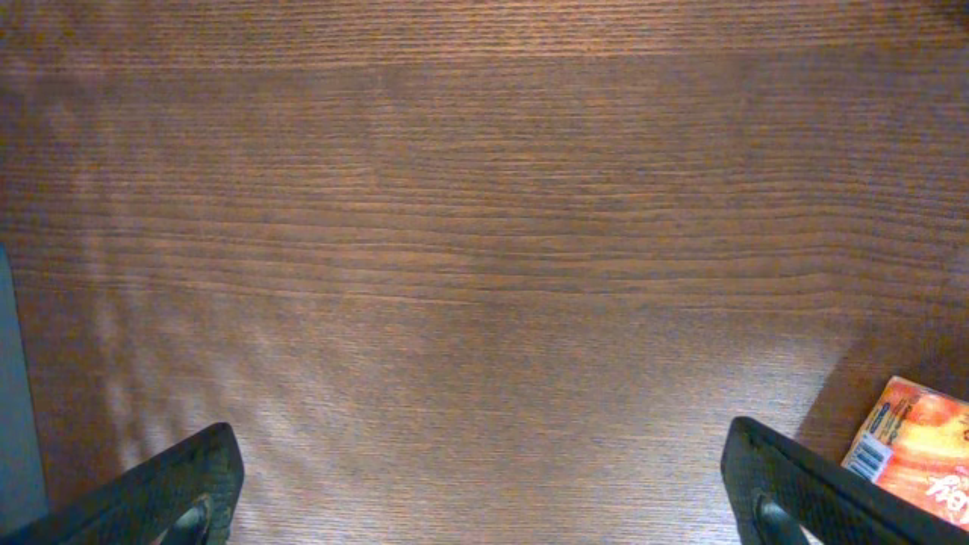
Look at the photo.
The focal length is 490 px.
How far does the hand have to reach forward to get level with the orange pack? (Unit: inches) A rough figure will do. 3 inches.
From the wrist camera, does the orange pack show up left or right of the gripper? Right.
